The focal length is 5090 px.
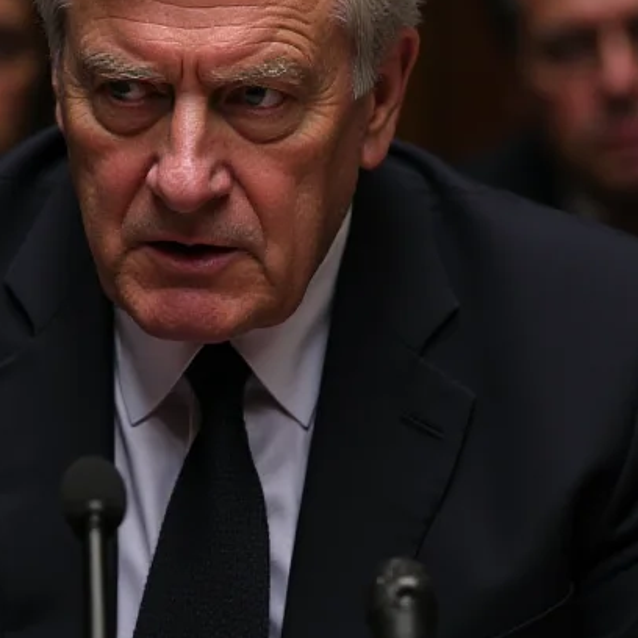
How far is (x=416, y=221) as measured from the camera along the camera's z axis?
5.24 metres

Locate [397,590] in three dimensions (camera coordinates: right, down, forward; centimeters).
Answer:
(6, 19, 365)

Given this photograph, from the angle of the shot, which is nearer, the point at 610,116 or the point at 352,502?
the point at 352,502

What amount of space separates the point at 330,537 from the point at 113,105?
470mm

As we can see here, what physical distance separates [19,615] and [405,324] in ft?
1.85

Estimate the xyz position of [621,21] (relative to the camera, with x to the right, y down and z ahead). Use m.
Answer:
(0.50, -0.50, 8.50)

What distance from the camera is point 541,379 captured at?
499cm

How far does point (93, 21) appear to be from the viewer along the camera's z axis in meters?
4.64

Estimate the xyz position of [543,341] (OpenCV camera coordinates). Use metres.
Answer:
(0.22, 0.02, 5.04)

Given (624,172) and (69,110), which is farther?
(624,172)

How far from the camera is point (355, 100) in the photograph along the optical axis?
4.85 metres

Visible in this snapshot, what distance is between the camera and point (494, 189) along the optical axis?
541cm

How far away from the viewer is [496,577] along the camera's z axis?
477 cm

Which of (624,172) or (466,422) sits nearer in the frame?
(466,422)

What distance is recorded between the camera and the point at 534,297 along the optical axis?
201 inches

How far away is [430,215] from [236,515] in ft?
2.03

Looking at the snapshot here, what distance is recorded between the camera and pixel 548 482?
4.84 meters

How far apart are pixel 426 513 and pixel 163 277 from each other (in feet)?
1.31

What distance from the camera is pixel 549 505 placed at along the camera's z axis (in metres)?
4.82

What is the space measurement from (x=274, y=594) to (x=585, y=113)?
12.0ft

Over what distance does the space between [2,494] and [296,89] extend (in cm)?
49
